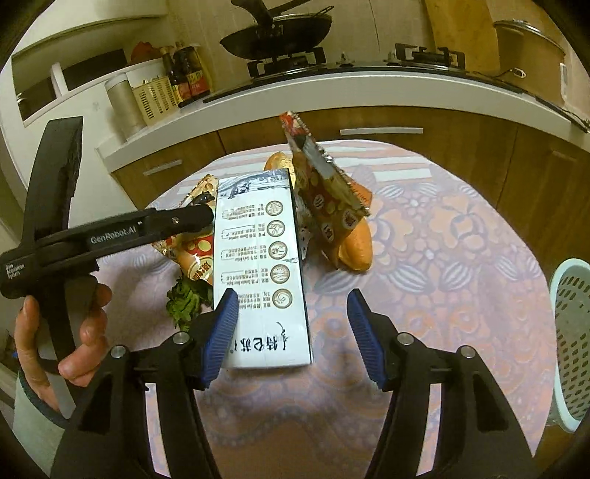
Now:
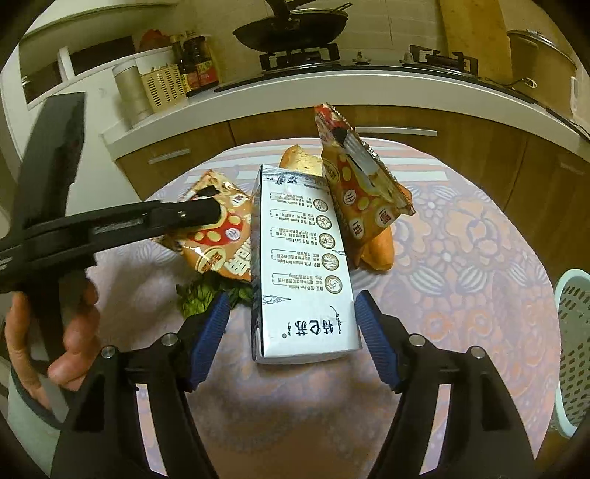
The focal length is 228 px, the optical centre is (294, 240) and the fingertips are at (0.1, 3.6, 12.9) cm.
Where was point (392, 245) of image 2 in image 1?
[370, 245]
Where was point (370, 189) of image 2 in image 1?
[334, 193]
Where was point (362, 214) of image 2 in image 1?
[330, 217]
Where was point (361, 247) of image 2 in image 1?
[335, 249]
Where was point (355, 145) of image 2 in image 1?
[312, 150]
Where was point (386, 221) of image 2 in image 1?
[351, 223]
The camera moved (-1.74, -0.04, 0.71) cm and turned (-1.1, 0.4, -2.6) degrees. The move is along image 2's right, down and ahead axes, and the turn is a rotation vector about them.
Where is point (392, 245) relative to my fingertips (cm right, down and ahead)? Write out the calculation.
Same point in image 1: (370, 245)
Lens distortion: too large to triangulate
Estimated depth ~ 16.3 cm
Right of the camera ~ 7.5 cm
Down from the camera ~ 0.4 cm
From the fingertips = (right, down, depth) - fingertips = (7.5, 0.4, 16.3) - (0.1, 3.6, 12.9) = (7.4, -3.2, 3.4) cm
Would closing now pinch that exact spot? no
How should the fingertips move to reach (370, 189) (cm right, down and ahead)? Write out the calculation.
Same point in image 1: (334, 193)
Lens distortion: too large to triangulate
Estimated depth ~ 12.6 cm
Right of the camera ~ 4.5 cm
Down from the camera ~ -3.0 cm
From the fingertips = (right, down, depth) - fingertips = (4.5, -3.0, 12.6) - (0.1, 3.6, 12.9) = (4.4, -6.6, -0.3) cm
Would closing now pinch that exact spot? no
